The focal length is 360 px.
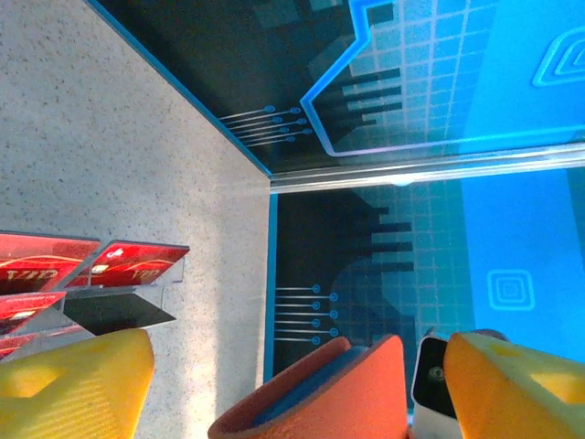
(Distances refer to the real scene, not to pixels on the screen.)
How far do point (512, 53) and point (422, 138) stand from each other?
236 mm

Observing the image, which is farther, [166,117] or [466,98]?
[466,98]

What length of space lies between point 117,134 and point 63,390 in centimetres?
37.4

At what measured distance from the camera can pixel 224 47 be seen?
45.3 centimetres

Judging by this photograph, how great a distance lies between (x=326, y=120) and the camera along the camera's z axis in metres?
0.63

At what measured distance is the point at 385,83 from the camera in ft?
1.73

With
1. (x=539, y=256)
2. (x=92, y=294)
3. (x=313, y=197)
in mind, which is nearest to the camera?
(x=92, y=294)

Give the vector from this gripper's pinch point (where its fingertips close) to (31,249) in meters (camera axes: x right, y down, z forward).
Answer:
(-0.135, -0.019, 0.088)

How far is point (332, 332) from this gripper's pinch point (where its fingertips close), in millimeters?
716

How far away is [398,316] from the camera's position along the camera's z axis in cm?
73.5

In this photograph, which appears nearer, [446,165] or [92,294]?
[92,294]

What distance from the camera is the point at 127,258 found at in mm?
249

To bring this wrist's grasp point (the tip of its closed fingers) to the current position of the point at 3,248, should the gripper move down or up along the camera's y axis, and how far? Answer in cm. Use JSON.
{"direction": "up", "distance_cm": 2.0}

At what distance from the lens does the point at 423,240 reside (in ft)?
2.47

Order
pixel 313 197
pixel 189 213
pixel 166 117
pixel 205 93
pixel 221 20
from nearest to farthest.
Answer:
pixel 221 20 < pixel 166 117 < pixel 189 213 < pixel 205 93 < pixel 313 197

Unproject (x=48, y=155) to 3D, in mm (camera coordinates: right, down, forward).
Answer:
(-210, -54, 304)

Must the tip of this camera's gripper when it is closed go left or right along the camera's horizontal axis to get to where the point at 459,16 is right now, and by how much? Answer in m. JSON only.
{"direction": "right", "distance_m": 0.189}

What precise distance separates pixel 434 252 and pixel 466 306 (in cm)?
12.1

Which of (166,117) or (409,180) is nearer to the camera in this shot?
(166,117)

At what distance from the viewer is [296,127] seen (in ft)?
2.15

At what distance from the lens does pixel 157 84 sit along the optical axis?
0.45 metres

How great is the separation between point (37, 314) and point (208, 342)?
0.33 m

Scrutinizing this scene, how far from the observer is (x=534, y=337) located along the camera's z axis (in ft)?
2.13

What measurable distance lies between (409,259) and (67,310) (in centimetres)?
65.2

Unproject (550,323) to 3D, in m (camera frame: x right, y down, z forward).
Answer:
(0.474, 0.191, 0.646)

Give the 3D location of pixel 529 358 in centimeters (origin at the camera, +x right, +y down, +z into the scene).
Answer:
(4.9, 2.9, 7.3)

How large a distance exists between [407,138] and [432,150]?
80 mm
